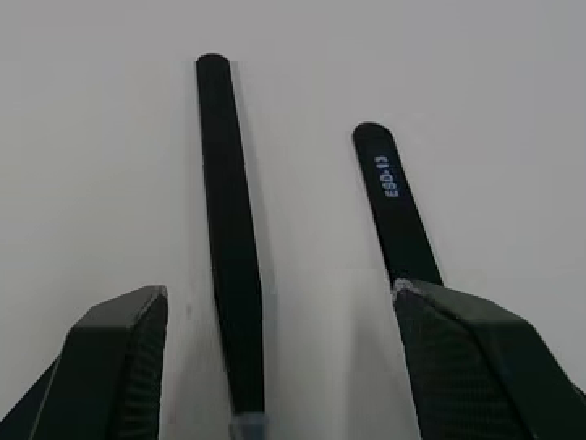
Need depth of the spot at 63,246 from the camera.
About 4.8 inches.

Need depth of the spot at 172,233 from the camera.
About 5.0 inches.

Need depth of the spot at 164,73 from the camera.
About 6.3 inches.

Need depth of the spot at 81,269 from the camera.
About 4.7 inches.

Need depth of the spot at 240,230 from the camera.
About 5.0 inches.

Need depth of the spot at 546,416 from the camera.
About 2.5 inches.

